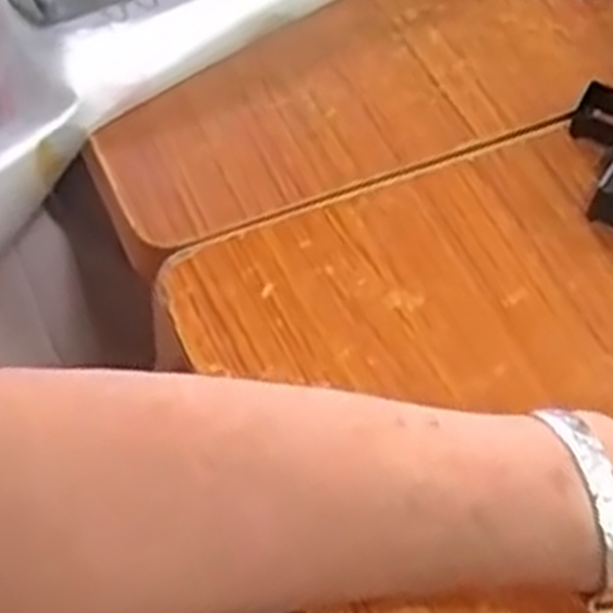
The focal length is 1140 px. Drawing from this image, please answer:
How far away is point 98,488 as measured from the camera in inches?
12.11

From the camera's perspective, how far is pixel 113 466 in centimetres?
31.2

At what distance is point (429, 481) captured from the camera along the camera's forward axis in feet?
1.08

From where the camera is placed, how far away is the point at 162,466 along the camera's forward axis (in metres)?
0.31

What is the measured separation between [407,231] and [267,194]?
2.40 inches

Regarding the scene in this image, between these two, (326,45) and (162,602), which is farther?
(326,45)

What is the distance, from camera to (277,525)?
31.4 centimetres

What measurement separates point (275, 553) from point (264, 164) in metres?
0.22

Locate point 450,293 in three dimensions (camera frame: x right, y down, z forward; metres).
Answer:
(0.058, -0.006, 0.462)

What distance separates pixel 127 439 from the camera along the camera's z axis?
1.046ft

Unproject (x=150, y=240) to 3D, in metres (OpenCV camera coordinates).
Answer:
(-0.065, -0.027, 0.469)

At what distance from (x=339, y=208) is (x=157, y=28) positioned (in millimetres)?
129

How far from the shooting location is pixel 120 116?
1.622 feet

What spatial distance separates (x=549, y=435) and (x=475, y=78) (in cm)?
23.3

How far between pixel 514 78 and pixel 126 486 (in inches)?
12.18

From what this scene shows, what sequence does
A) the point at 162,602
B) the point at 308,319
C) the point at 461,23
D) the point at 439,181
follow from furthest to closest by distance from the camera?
the point at 461,23 > the point at 439,181 > the point at 308,319 > the point at 162,602

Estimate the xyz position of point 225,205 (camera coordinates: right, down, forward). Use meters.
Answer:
(-0.034, -0.043, 0.477)

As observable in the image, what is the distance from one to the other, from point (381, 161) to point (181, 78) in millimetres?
101

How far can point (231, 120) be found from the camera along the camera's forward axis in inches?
19.65

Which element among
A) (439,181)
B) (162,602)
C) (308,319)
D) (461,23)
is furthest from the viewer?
(461,23)

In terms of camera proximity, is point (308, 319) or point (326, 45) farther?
point (326, 45)

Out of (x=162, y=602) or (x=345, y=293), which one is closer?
(x=162, y=602)

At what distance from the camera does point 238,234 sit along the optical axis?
468 mm
